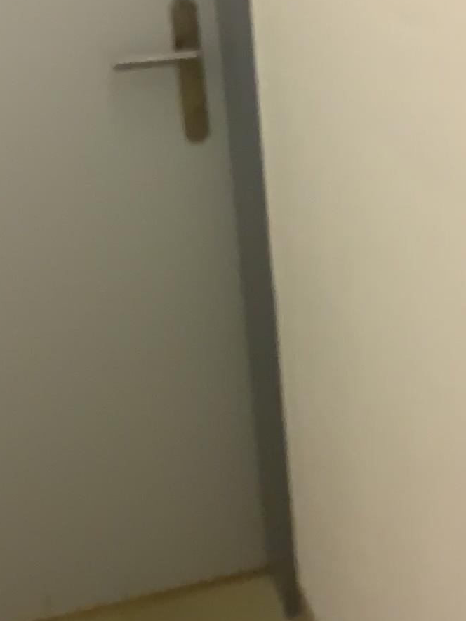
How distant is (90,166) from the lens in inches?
69.4

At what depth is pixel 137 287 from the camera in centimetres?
188

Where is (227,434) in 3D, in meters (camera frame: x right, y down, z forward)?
(-0.01, 0.22, 2.04)

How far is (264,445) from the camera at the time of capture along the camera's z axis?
2.03 metres

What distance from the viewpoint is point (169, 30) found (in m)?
1.69

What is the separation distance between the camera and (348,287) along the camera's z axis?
1.34 metres

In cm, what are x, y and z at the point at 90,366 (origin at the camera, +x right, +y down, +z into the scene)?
(-24, 9, 192)

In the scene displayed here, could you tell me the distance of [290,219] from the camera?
61.3 inches

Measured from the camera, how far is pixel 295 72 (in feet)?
4.62

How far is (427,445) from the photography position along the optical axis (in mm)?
1173

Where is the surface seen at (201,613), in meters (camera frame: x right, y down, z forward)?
(-0.06, 0.54, 2.10)

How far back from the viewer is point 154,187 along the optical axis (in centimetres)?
180
